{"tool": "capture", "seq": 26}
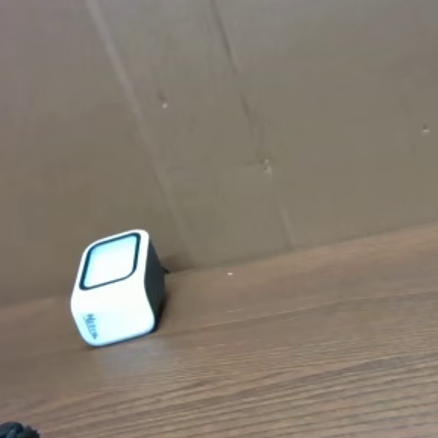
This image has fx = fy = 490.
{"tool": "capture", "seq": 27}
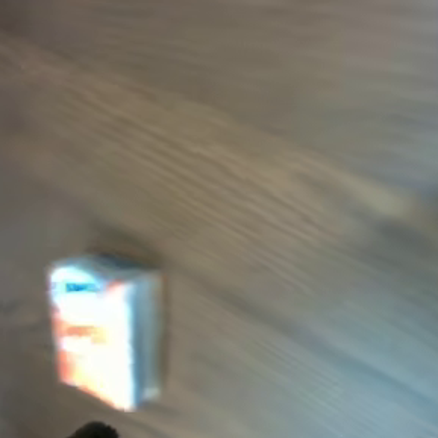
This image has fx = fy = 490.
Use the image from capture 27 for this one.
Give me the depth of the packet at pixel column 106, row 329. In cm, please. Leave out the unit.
24.0
